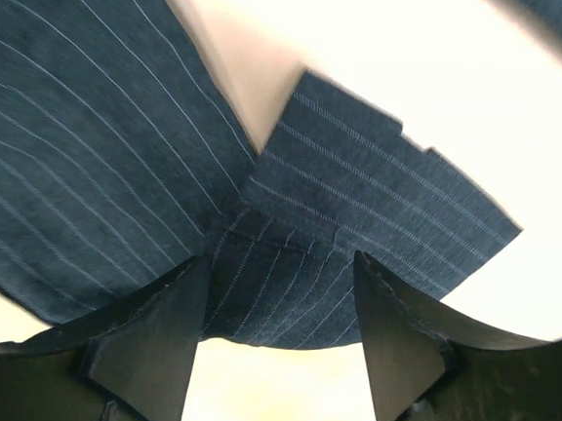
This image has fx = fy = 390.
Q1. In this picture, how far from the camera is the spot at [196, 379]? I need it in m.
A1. around 0.217 m

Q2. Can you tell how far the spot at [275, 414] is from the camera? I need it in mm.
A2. around 243 mm

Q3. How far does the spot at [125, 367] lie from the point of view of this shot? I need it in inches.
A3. around 3.1 in

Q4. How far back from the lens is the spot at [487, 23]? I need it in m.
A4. around 0.132 m

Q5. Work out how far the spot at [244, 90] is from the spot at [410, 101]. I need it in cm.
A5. around 6.2 cm

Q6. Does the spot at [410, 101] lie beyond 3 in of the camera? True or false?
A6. true

